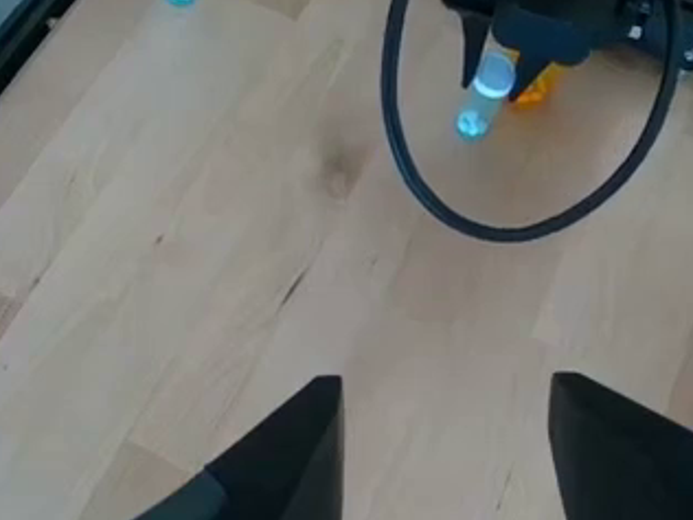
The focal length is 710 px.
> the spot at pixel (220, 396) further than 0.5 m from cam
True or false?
false
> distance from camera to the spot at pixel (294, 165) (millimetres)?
472 mm
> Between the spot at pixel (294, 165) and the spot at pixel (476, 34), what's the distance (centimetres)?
14.5 cm
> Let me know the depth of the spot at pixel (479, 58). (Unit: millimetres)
415 mm
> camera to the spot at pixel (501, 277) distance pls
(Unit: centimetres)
45.1 cm
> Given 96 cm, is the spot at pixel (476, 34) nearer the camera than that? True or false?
true
